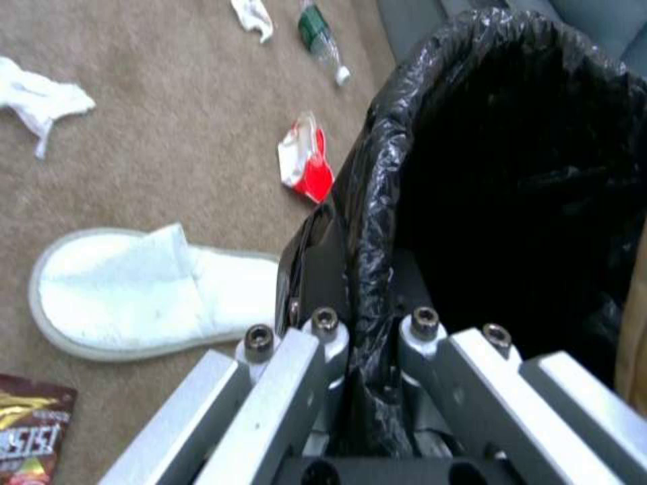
Checking the spot at pixel (29,265) against the spot at pixel (290,34), the farther from the camera turns out to be the spot at pixel (290,34).
Between the spot at pixel (360,257) and the spot at pixel (29,265), the distance is 38.0 centimeters.
The spot at pixel (151,402) has a depth from the camera of 32.8 centimeters.
The spot at pixel (36,219) is at a depth of 34.3 centimeters.
The camera's distance to the spot at pixel (360,257) comes out to 9.8 centimeters.
